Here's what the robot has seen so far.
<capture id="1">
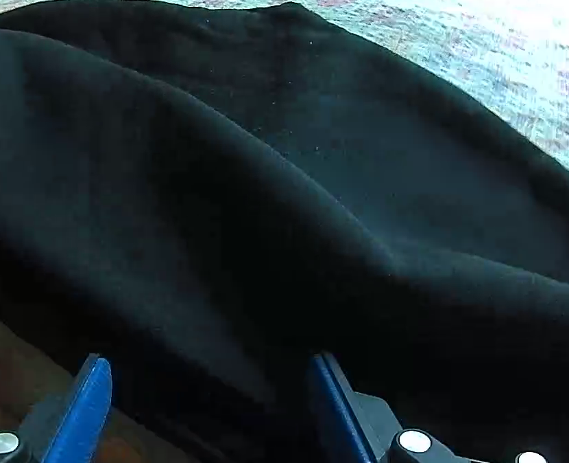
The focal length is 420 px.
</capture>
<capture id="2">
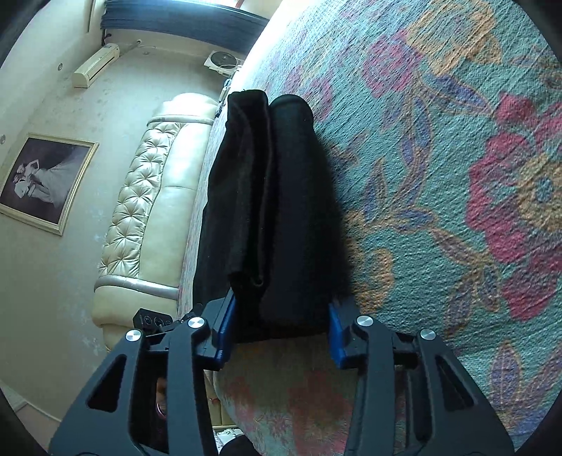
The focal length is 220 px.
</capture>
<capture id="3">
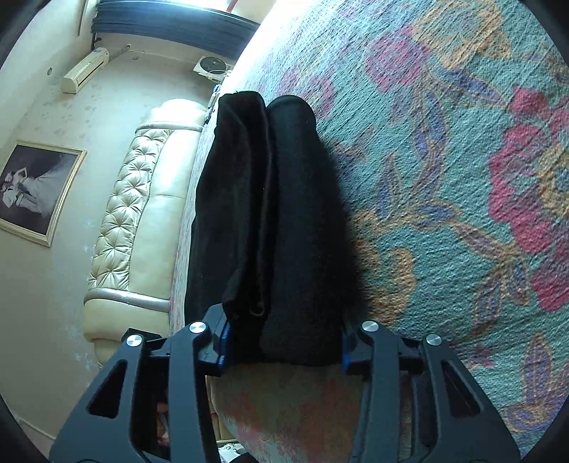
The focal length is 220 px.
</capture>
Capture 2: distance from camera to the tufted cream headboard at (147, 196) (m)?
approximately 1.208 meters

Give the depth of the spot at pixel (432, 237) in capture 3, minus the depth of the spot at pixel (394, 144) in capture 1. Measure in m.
-0.112 meters

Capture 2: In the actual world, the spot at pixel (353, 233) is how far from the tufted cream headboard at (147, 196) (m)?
approximately 1.426 meters

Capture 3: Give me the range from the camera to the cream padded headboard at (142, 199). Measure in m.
approximately 1.176 meters

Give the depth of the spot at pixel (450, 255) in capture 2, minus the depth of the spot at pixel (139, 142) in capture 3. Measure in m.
-1.241 meters

